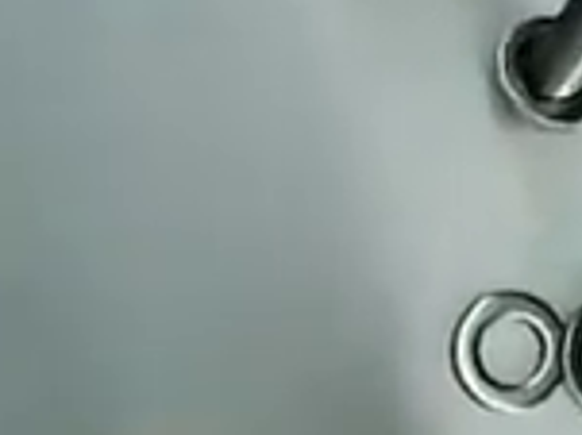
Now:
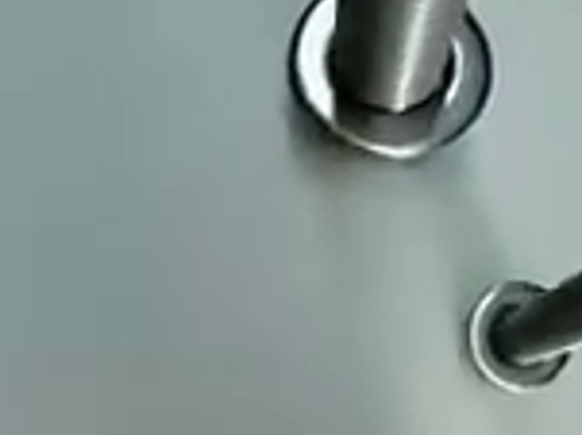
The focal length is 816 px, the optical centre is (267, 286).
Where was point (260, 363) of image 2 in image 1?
[269, 104]
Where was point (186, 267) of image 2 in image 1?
[187, 11]
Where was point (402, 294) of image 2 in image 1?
[420, 33]
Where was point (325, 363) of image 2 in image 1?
[341, 102]
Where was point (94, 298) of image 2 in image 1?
[87, 48]
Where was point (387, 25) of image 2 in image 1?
out of view
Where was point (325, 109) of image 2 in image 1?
out of view
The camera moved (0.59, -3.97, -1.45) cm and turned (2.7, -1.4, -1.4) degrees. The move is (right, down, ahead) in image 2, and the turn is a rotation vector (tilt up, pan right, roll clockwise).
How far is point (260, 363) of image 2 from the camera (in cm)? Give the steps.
Same point in image 1: (269, 104)
Lens distortion: small
Corrected for the turn = (269, 104) rotated by (-2.7, 1.4, 1.4) degrees = (293, 144)
Shift in y = 144 − 363 = -219 px
Pixels from centre = 144 − 286 = -142 px
Depth = (focal length × move down − pixels from centre × move ahead) / shift = (816 × (-3.97) − (-142) × (-1.45)) / (-219) = (-3239.52 − 205.9) / (-219) = -3445.42 / (-219) = 15.7 cm
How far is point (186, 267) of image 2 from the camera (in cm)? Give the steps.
Same point in image 1: (187, 11)
Lens distortion: too large to triangulate
Depth ≈ 15.9 cm
